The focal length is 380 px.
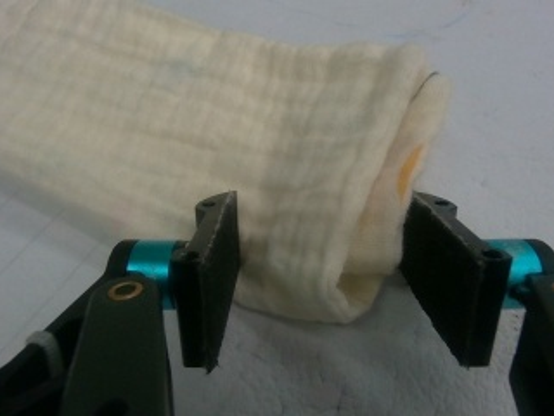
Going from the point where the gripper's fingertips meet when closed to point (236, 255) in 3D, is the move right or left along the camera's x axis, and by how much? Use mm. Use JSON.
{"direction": "left", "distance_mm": 20}

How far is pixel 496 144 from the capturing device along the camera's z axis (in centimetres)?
12.5

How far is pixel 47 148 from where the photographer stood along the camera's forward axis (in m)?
0.114

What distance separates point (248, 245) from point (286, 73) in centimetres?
5.7

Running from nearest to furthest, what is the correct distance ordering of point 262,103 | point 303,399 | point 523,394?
point 523,394
point 303,399
point 262,103

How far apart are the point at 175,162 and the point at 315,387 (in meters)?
0.070

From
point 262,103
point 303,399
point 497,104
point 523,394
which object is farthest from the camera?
point 497,104

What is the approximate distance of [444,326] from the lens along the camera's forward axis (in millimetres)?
76

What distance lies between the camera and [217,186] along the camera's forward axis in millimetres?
101

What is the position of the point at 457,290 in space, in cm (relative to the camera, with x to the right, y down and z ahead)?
(3.4, 1.6, 7.1)

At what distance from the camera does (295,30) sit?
0.161 m

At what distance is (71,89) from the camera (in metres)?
0.131

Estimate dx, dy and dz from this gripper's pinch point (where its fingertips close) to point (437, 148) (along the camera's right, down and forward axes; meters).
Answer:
(0.044, -0.026, 0.013)

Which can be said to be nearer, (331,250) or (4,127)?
(331,250)

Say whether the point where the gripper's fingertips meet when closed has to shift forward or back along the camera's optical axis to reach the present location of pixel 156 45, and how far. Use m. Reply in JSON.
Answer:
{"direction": "forward", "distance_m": 0.024}

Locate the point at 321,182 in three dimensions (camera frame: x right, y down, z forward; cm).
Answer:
(1.1, -0.6, 8.9)

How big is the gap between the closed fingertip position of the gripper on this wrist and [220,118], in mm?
43

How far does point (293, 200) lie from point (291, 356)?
40mm

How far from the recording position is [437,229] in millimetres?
77

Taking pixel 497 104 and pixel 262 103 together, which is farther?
pixel 497 104

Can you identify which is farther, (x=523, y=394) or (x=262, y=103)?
(x=262, y=103)

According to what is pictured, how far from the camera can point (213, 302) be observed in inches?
2.78

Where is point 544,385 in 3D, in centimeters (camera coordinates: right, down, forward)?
(4.4, 2.9, 6.1)

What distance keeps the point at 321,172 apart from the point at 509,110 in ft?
0.286

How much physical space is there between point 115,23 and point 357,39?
0.096 meters

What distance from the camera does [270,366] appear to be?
3.75 inches

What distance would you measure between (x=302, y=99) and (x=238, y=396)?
0.265 ft
